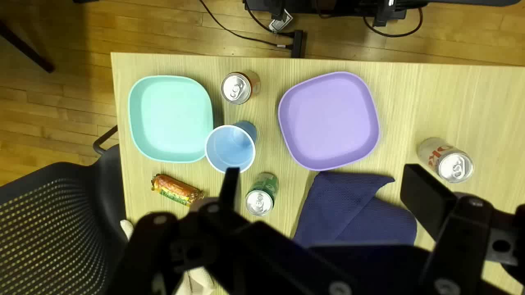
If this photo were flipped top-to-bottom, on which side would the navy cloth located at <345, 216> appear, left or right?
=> right
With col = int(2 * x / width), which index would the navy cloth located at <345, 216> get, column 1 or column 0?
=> column 1
